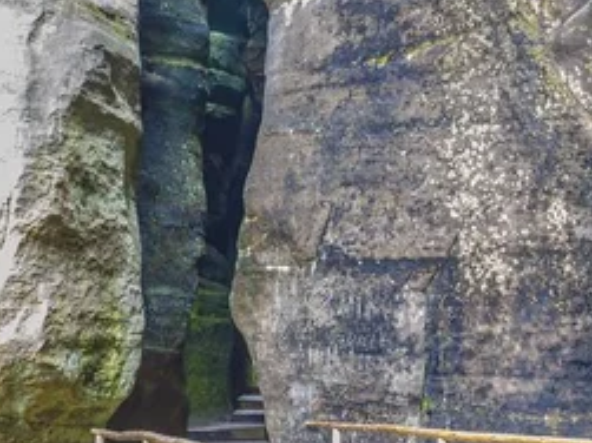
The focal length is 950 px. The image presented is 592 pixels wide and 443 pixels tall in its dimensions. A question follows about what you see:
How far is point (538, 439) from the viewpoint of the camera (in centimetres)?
474

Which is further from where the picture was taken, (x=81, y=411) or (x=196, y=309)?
(x=196, y=309)

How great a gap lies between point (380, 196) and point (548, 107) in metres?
1.27

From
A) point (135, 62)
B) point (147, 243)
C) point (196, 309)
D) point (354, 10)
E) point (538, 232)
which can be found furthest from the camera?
point (196, 309)

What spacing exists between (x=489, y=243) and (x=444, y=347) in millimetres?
737

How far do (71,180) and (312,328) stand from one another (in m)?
2.19

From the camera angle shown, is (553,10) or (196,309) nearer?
(553,10)

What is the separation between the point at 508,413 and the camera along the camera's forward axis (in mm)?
6008

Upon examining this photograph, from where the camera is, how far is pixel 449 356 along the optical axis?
6.30 meters

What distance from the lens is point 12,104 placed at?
23.5 ft

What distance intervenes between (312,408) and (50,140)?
9.27 feet

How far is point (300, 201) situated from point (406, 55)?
4.32 ft

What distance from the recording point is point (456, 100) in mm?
6588

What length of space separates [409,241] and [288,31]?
2.11 meters

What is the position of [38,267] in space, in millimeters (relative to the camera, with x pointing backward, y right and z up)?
(-7020, -1931, -345)

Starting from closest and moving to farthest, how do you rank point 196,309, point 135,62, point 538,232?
point 538,232, point 135,62, point 196,309

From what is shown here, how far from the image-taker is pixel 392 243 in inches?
262

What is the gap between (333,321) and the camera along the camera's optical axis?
6856 mm

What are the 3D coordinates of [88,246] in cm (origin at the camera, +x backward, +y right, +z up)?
(-742, -164, -20)

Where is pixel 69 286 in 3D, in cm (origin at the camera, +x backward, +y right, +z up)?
(-721, -174, -50)

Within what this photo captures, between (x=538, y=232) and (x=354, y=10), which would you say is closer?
(x=538, y=232)

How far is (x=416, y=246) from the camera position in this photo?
655cm

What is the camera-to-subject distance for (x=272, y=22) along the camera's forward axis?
7.89 meters
